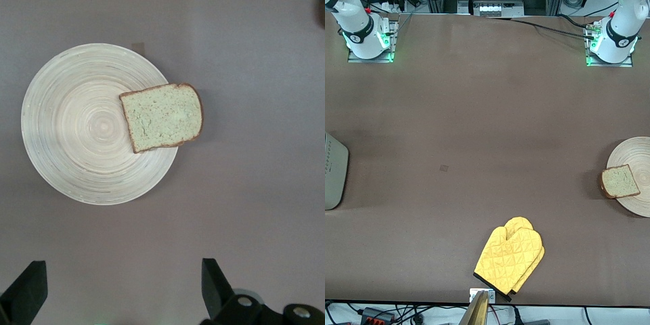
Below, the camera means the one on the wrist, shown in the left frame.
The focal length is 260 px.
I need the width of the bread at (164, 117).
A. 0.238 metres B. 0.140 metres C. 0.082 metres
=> B.
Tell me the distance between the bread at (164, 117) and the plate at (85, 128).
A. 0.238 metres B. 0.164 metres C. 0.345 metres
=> B.
